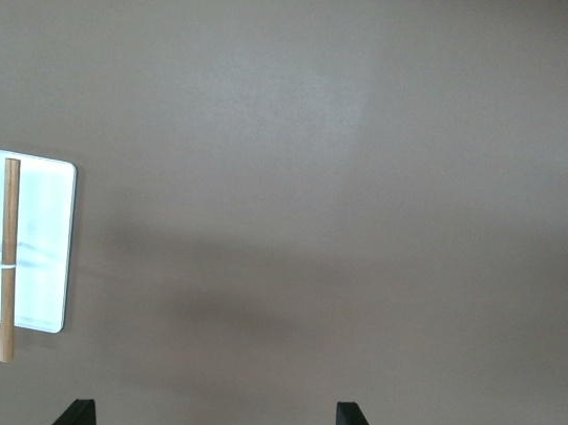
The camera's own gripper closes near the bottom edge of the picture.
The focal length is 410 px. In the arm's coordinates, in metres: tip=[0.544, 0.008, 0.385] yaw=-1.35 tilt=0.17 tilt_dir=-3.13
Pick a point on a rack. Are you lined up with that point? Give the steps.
Rack: pixel (11, 257)
Spot straight below the gripper: (245, 231)
Offset right in the image ~ -0.258 m
Offset up in the image ~ -0.006 m
Image right, in the arm's axes = (cos(yaw), sin(yaw)) = (cos(-1.35), sin(-1.35)) = (0.219, -0.976)
Image up, in the arm's axes = (-sin(yaw), cos(yaw)) = (0.976, 0.219)
Move = offset right * image right + offset up * image up = -0.258 * (0.219, -0.976) + (-0.006) * (0.976, 0.219) = (-0.062, 0.250) m
New position = tip + move = (0.544, 0.008) + (-0.062, 0.250) = (0.482, 0.258) m
Distance to move = sqrt((-0.062)**2 + 0.250**2) = 0.258 m
Lined up (within 0.02 m)? 0.258 >= 0.02, so no
